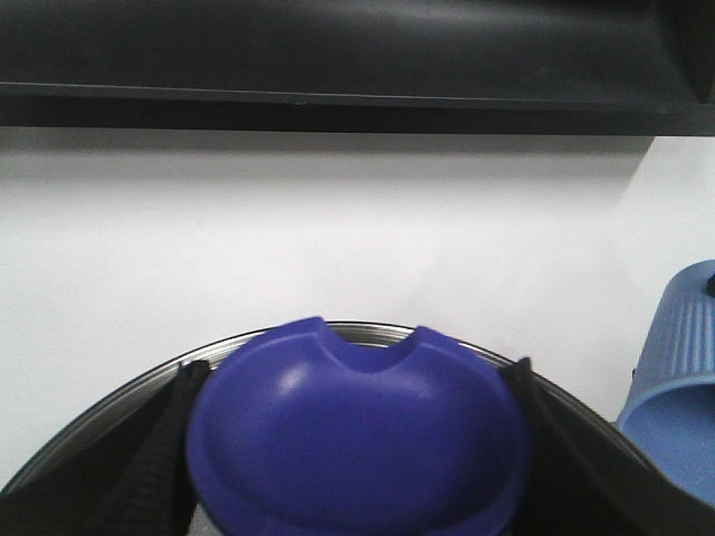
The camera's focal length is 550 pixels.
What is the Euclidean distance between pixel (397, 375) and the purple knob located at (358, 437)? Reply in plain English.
Measured point to point, pixel (397, 375) and the purple knob located at (358, 437) are 14 millimetres apart.

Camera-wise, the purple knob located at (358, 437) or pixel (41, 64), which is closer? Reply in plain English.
Between the purple knob located at (358, 437) and pixel (41, 64), the one that comes first in depth is the purple knob located at (358, 437).

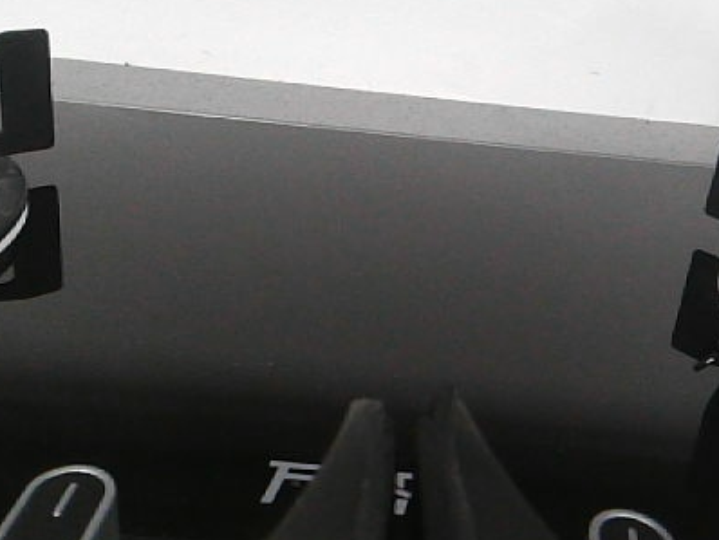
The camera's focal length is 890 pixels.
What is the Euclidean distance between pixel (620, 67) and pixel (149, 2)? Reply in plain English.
Measured point to point, pixel (620, 67) and pixel (149, 2) are 290 millimetres apart.

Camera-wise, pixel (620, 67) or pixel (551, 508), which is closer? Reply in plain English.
Between pixel (620, 67) and pixel (551, 508), the one that comes first in depth is pixel (551, 508).

